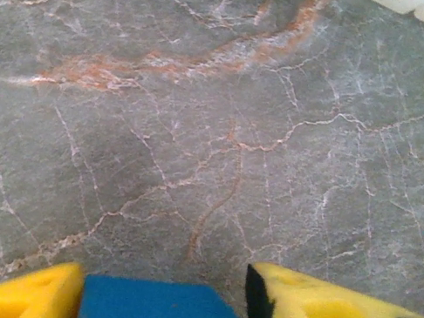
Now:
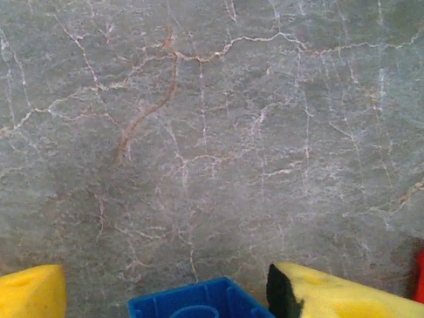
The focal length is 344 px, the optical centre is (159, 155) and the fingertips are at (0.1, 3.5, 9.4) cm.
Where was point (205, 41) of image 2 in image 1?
[268, 129]
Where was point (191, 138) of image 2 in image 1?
[257, 229]
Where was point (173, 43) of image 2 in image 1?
[236, 135]
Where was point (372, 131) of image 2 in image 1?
out of view
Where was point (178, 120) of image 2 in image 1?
[244, 212]
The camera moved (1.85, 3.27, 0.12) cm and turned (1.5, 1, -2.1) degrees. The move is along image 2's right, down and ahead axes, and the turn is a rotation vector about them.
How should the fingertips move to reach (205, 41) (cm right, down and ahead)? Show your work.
In image 1: (268, 129)
Lens distortion: small
Corrected for the turn = (268, 129) rotated by (-1.5, -1, 2.1) degrees = (262, 142)
Parallax in y = 142 - 41 = 101 px
Pixels from centre = 142 - 155 = -13 px
Depth = (focal length * move down - pixels from centre * move ahead) / parallax = (344 * 3.27 - (-13) * 0.12) / 101 = (1124.88 - (-1.56)) / 101 = 1126.44 / 101 = 11.2 cm
Right of the camera = (x - centre x) * depth / focal length = (205 - 159) * 11.2 / 344 = 1.5 cm
Down from the camera = (y - centre y) * depth / focal length = (41 - 155) * 11.2 / 344 = -3.7 cm
From the fingertips = (right, down, depth) - fingertips = (1.5, -3.7, 11.2) - (0.1, 3.5, 9.4) = (1.4, -7.2, 1.8) cm
Between the fingers? no
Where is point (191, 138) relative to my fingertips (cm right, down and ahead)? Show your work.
In image 1: (257, 229)
Lens distortion: small
Corrected for the turn = (257, 229) rotated by (-1.5, -1, 2.1) degrees = (248, 242)
Parallax in y = 242 - 138 = 104 px
Pixels from centre = 242 - 155 = 87 px
Depth = (focal length * move down - pixels from centre * move ahead) / parallax = (344 * 3.27 - 87 * 0.12) / 104 = (1124.88 - 10.44) / 104 = 1114.44 / 104 = 10.7 cm
Right of the camera = (x - centre x) * depth / focal length = (191 - 159) * 10.7 / 344 = 1.0 cm
Down from the camera = (y - centre y) * depth / focal length = (138 - 155) * 10.7 / 344 = -0.5 cm
From the fingertips = (right, down, depth) - fingertips = (1.0, -0.5, 10.7) - (0.1, 3.5, 9.4) = (0.9, -4.0, 1.3) cm
Between the fingers? no
